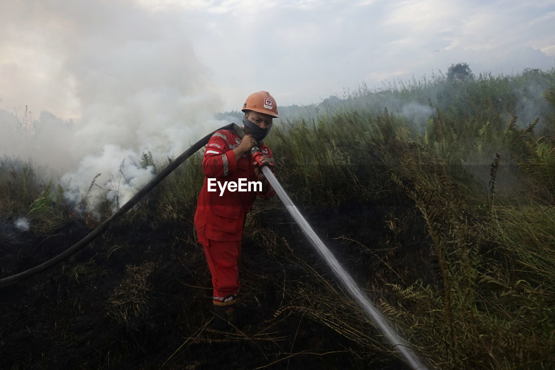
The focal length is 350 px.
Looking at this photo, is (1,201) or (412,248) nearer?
(412,248)

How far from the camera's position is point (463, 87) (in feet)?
24.7

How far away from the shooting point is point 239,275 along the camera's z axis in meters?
3.32

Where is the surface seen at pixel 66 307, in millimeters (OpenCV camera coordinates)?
(-1849, 1076, 3064)

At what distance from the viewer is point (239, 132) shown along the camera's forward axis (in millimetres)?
2846

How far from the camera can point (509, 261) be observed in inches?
98.3

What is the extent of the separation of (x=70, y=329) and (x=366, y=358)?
2275 millimetres

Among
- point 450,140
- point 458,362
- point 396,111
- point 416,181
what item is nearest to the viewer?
point 458,362

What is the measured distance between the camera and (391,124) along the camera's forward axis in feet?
15.6

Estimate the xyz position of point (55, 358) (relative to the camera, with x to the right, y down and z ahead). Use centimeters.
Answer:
(-155, 121, 244)

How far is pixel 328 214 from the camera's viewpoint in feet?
13.3

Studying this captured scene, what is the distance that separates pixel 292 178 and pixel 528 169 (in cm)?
260

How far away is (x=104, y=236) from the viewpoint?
4270mm

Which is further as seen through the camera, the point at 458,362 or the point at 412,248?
the point at 412,248

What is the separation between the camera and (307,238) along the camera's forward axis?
3.73 m

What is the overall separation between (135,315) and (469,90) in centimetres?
742

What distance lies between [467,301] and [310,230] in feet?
3.09

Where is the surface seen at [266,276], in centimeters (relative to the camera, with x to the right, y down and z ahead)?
(-10, 84, 318)

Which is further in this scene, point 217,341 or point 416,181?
point 217,341

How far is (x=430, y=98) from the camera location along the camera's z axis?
743 cm

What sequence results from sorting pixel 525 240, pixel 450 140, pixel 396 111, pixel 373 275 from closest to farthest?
1. pixel 525 240
2. pixel 373 275
3. pixel 450 140
4. pixel 396 111

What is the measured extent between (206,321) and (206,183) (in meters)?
1.09

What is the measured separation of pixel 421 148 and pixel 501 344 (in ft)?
8.59
